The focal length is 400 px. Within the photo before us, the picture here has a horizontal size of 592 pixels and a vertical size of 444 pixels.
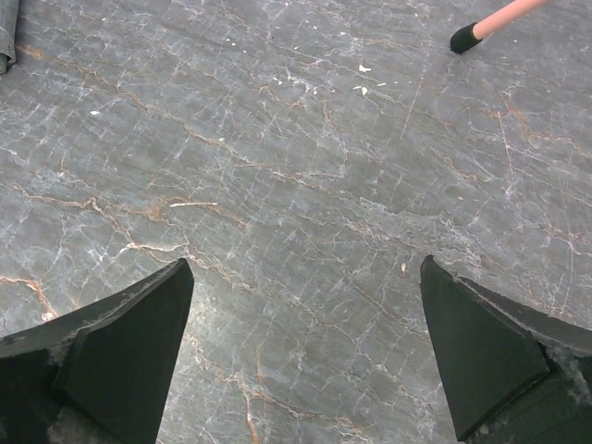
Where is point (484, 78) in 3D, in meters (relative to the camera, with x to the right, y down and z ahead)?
(0.169, -0.129, 0.351)

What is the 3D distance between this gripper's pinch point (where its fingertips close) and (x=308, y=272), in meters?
0.125

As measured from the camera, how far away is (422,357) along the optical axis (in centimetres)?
25.2

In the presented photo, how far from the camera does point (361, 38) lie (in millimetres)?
367

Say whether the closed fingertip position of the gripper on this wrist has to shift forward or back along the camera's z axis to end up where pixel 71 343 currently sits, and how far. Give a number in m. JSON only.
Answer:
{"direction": "back", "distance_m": 0.073}

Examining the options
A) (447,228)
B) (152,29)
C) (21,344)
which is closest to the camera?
(21,344)

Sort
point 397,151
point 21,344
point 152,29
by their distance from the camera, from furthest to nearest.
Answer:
point 152,29 → point 397,151 → point 21,344

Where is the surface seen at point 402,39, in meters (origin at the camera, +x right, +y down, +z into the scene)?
(0.100, -0.170, 0.368)

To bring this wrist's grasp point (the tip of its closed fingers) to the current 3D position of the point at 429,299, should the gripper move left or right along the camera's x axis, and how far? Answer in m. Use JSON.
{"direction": "right", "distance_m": 0.042}

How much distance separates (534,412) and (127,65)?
37.3cm

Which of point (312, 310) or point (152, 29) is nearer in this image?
point (312, 310)

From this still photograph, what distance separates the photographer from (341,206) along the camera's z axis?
295 mm

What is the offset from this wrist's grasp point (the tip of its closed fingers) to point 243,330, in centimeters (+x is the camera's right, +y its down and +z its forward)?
(-3.7, 5.2, 10.7)

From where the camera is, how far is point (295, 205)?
29.4 centimetres

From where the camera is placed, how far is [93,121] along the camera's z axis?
1.052 feet

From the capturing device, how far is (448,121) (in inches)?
12.99

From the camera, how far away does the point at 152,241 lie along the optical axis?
0.280 meters

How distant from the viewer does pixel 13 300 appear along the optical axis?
26.2 centimetres

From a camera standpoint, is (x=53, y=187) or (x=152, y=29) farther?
(x=152, y=29)

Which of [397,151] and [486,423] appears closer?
[486,423]

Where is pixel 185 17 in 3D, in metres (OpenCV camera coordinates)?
(-0.102, -0.189, 0.371)

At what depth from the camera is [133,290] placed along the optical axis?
0.112 meters

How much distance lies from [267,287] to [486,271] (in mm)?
153

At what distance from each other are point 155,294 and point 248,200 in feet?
0.603

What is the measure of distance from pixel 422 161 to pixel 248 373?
20.2cm

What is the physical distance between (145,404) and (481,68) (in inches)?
14.72

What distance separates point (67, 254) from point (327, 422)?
203mm
